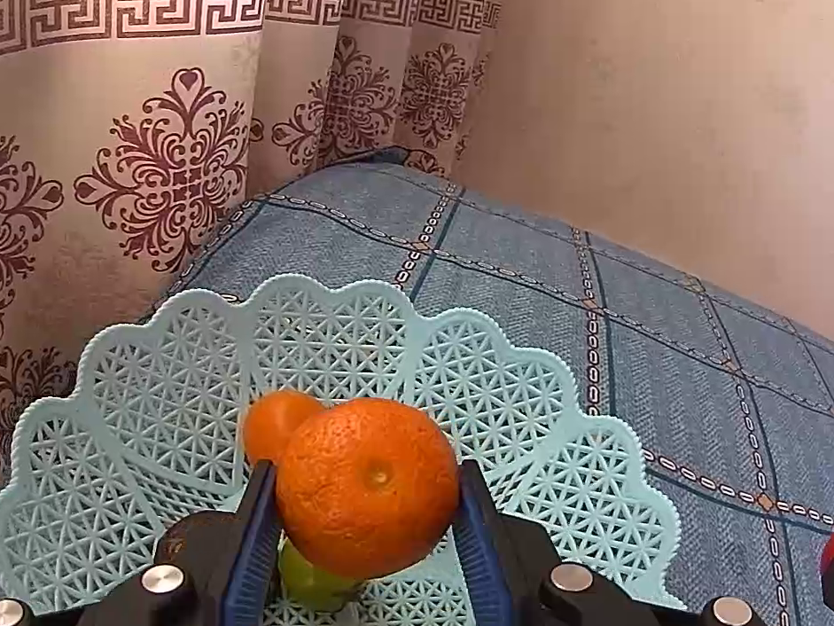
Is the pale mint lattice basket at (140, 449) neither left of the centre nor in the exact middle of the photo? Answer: no
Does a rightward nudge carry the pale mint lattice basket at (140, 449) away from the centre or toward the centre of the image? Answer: toward the centre
